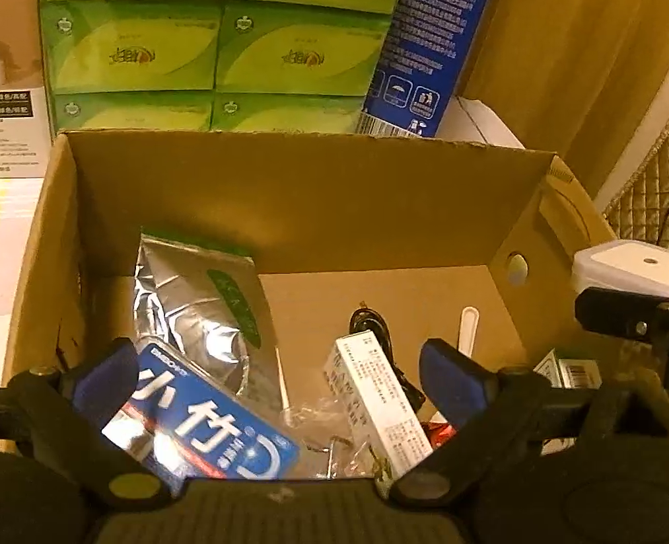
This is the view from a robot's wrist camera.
The floss box located at (x=201, y=436) has a depth from the camera of 20.6cm.
Between the surface at (x=384, y=303) and the carton located at (x=290, y=176), the one that comes first in depth is the carton located at (x=290, y=176).
The actual distance between the surface at (x=507, y=401) and the carton located at (x=290, y=176) is close to 22.4cm.
Of the surface at (x=507, y=401) and the surface at (x=367, y=316), nearest the camera position is the surface at (x=507, y=401).
The camera is separated from the surface at (x=480, y=383) by 10.6cm.
The distance between the lens and the surface at (x=360, y=156) is 29.0cm.
